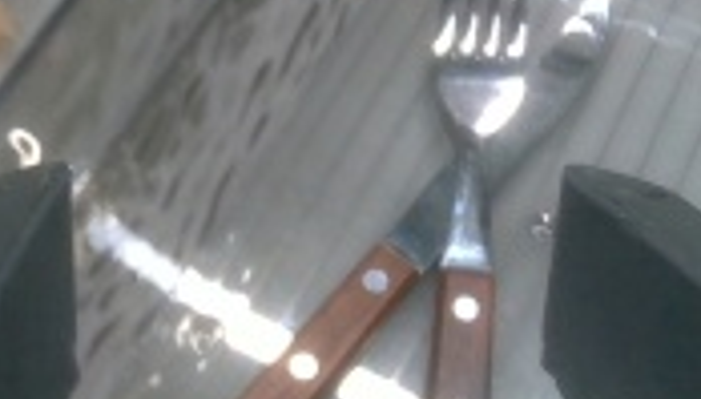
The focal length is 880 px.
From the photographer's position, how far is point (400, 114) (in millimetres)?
250

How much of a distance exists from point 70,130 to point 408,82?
10.3cm

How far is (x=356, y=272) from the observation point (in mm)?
223

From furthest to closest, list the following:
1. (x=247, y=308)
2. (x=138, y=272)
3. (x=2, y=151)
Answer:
(x=247, y=308) > (x=138, y=272) > (x=2, y=151)

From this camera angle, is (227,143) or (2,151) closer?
(2,151)

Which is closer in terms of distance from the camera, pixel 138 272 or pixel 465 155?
pixel 138 272

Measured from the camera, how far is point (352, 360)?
0.707 feet

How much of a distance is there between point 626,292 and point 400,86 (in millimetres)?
170

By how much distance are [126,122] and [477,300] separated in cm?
10.4

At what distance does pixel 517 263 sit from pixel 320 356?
0.190ft

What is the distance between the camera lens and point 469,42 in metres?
0.262

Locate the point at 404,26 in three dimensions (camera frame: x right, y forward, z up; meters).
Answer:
(0.015, 0.263, 0.052)

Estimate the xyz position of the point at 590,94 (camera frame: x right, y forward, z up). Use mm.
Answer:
(66, 256, 30)

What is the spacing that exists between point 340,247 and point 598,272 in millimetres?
142

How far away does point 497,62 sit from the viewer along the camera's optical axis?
0.259 m

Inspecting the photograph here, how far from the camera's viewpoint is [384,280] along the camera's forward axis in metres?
0.220

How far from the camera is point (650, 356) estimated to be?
85mm

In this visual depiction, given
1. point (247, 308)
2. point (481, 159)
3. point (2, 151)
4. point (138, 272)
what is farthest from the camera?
point (481, 159)

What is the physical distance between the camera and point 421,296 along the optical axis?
0.227m

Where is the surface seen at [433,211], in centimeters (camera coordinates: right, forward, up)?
(2.1, 23.5, -0.3)

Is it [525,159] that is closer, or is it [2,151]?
[2,151]

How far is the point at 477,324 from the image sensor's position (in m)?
0.222

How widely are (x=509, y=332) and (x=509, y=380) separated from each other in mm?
12
